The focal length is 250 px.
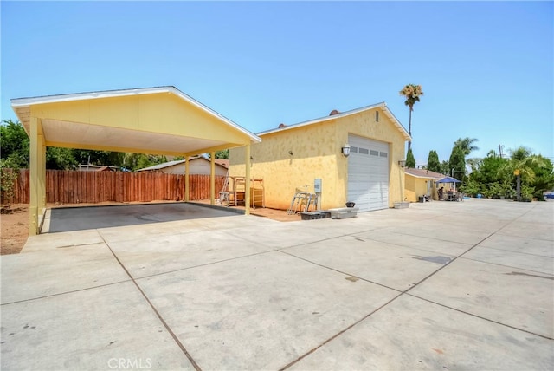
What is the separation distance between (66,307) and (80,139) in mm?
10327

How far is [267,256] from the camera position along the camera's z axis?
4617 mm

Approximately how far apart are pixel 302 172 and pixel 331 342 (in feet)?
32.9

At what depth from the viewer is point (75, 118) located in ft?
21.9

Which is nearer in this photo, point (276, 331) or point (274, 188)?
point (276, 331)

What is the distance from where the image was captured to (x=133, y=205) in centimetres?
1388

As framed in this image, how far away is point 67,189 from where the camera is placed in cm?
1379

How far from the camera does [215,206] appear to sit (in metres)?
12.8

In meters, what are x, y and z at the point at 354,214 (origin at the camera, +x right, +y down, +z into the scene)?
(3.20, 1.20, 10.47)

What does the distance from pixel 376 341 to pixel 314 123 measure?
1002 cm

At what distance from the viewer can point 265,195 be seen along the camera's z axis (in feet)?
45.6

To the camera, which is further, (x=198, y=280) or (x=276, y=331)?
(x=198, y=280)

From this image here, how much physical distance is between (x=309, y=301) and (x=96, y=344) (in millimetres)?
1989

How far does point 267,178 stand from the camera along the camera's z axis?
13.8 metres

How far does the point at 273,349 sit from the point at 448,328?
1.65 meters

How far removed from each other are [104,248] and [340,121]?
9427 mm

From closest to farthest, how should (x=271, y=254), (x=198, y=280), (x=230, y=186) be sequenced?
(x=198, y=280) → (x=271, y=254) → (x=230, y=186)

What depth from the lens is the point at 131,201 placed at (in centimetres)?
1556

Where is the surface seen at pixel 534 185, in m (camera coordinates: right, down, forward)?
(24.68, -0.04, 24.31)

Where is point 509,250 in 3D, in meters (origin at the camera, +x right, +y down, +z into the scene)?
(4.89, 1.38, 5.34)

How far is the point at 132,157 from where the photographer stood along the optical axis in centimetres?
3247

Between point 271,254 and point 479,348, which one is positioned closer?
point 479,348

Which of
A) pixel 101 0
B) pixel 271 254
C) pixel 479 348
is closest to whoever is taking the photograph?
pixel 479 348
